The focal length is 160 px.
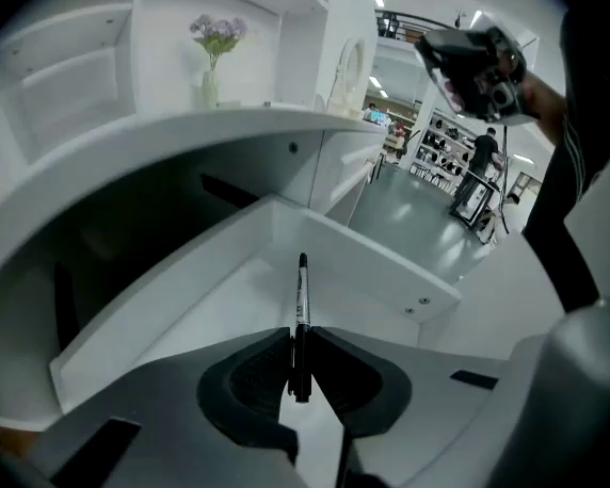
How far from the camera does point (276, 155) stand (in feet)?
0.715

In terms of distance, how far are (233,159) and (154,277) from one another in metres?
0.239

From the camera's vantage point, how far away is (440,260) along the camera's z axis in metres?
1.438

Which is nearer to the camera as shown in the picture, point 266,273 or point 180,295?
point 180,295

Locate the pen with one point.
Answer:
(301, 325)

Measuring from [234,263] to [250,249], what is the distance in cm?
3.3

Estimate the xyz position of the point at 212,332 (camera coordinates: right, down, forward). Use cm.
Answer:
(-12.1, 11.7, 17.6)

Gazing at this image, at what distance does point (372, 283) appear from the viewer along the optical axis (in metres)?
0.220

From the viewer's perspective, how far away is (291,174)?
8.88 inches

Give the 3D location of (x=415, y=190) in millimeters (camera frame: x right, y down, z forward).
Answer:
(2037, -1007, 2608)

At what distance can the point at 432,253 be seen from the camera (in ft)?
4.875

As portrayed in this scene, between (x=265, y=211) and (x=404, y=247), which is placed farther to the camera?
(x=404, y=247)

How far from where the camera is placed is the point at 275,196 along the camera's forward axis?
241 millimetres

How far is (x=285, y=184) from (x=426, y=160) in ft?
15.874

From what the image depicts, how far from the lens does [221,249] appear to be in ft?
0.626

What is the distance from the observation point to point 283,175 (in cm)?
23.3

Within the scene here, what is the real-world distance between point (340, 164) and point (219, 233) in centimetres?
22.4

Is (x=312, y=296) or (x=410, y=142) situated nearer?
(x=312, y=296)
